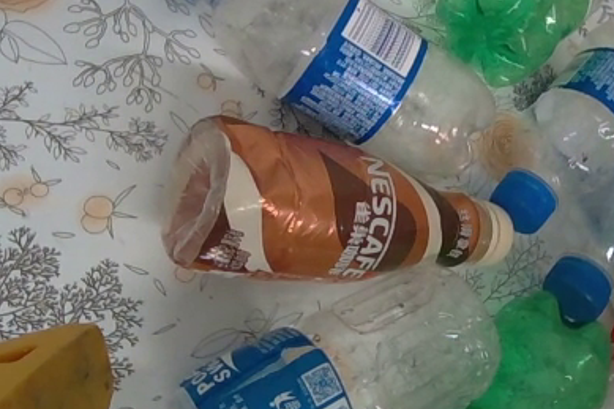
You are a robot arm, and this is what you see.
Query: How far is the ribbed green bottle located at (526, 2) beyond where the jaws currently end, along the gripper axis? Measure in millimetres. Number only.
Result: 223
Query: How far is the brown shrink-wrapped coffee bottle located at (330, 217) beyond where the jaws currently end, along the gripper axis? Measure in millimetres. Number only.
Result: 123
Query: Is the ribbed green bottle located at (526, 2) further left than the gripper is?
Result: No
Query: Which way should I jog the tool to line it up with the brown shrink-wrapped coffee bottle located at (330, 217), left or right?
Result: left
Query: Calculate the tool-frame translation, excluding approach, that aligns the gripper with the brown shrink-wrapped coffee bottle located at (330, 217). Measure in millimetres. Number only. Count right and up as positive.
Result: (-17, -59)
